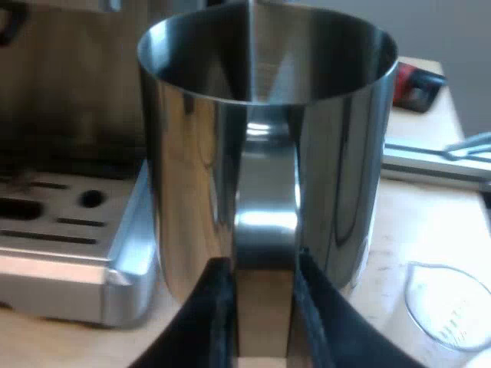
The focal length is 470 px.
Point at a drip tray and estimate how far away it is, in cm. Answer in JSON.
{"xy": [79, 249], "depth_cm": 31.3}
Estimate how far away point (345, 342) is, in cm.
7.0
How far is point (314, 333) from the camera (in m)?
0.073
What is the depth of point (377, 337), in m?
0.071
